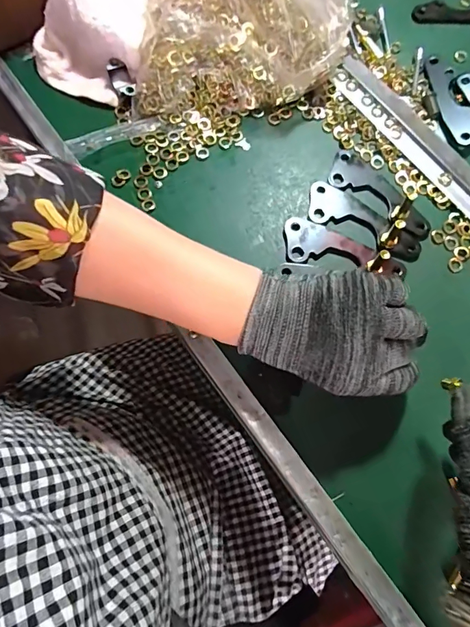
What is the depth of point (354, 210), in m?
0.36
